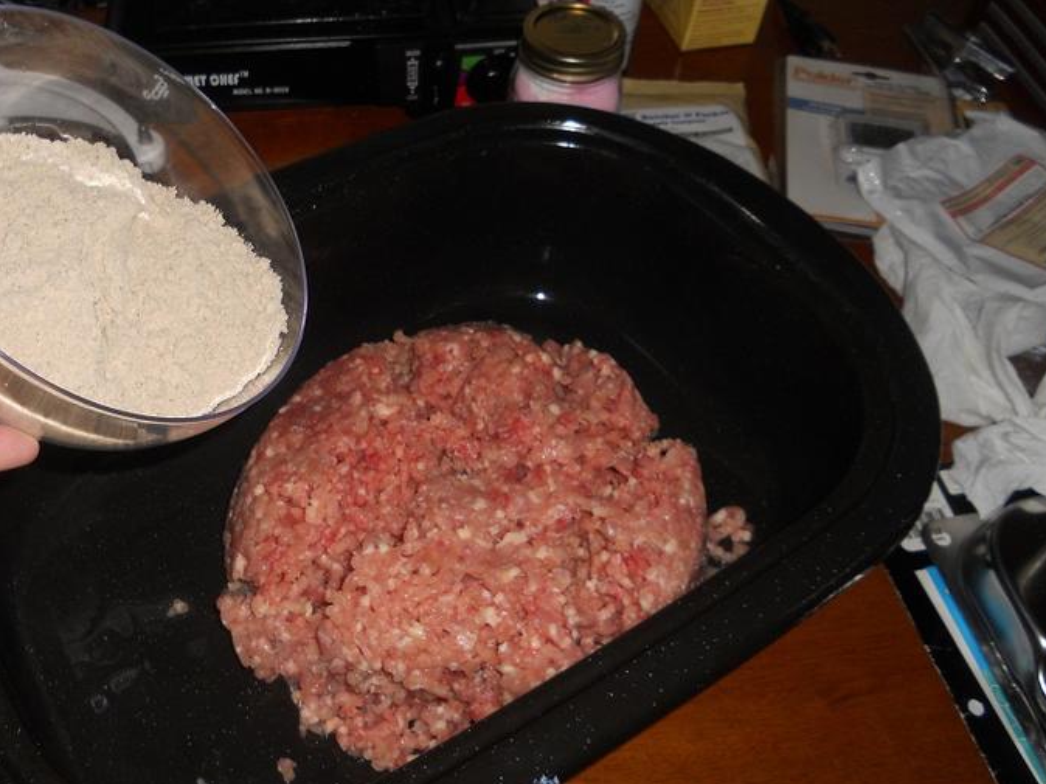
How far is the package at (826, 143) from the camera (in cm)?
86.5
